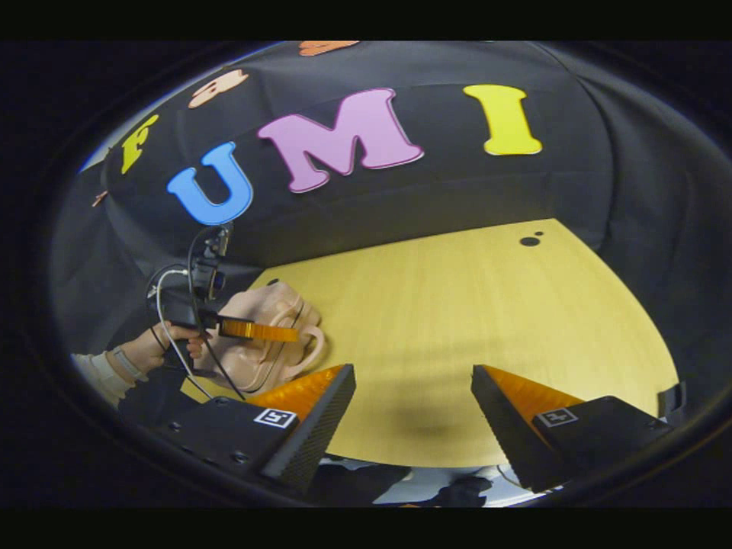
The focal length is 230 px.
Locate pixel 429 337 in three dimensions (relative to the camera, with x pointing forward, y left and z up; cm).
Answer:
(39.5, -11.3, -12.9)

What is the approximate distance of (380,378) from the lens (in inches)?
14.10

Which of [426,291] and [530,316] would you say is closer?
[530,316]

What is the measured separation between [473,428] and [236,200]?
2.955 feet

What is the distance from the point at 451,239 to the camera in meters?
0.650

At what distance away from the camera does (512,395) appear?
0.263 feet

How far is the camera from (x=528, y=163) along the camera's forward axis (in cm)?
43.8

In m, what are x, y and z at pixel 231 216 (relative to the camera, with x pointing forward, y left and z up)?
(0.688, 0.500, 0.247)

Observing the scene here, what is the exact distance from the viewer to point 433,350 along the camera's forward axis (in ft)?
1.204

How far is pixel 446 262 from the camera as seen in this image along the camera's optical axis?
56.6 centimetres

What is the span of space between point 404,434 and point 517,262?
1.592ft

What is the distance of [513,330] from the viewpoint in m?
0.327

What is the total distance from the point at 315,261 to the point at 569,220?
96.3cm

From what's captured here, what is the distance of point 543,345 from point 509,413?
31.0cm

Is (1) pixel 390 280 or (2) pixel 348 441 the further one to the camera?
(1) pixel 390 280

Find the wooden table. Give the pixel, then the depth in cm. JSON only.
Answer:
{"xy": [467, 320], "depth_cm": 39.3}

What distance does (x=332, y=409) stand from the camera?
96 mm

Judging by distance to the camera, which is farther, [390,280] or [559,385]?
[390,280]
